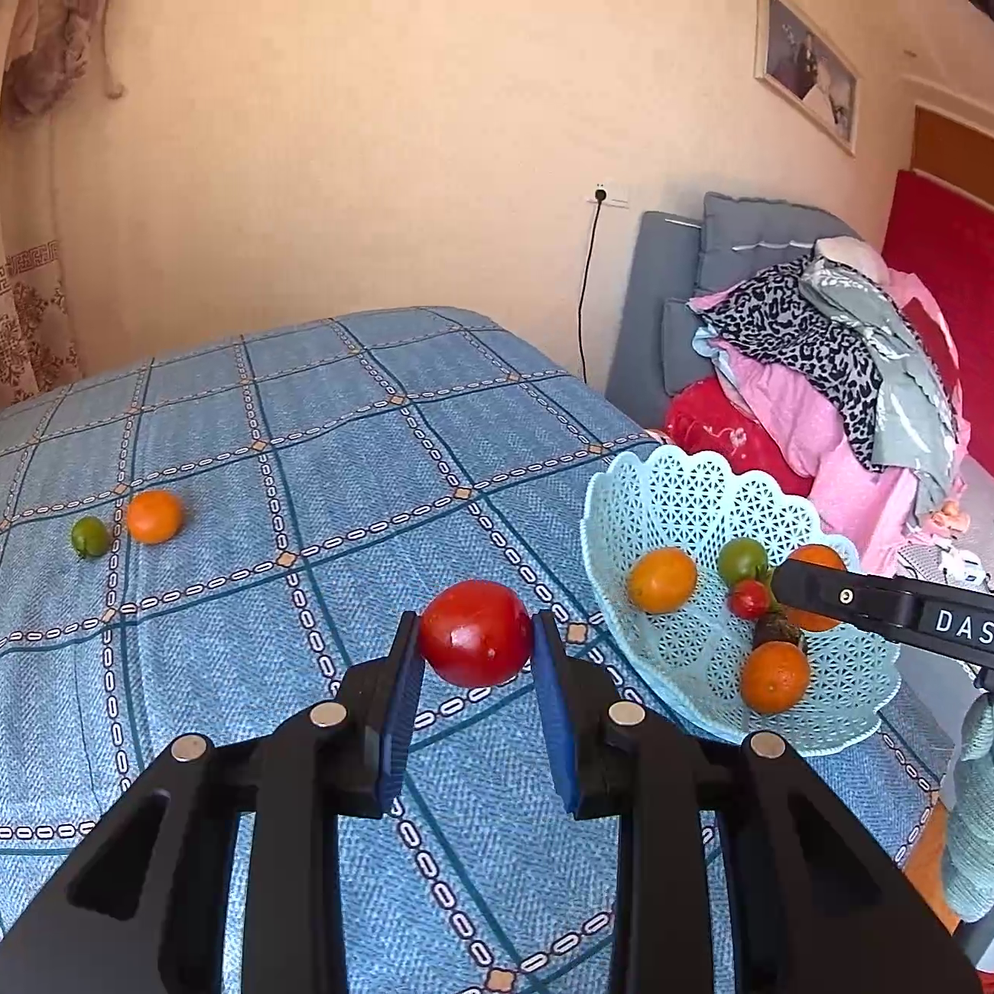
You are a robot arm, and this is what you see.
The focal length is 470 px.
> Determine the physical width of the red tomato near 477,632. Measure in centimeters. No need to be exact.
I'd estimate 3 centimeters.
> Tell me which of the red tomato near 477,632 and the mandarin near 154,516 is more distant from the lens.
The mandarin, it's more distant.
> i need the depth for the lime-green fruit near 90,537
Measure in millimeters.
Maybe 237 millimeters.
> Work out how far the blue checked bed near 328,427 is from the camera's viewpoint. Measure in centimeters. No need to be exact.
Approximately 38 centimeters.
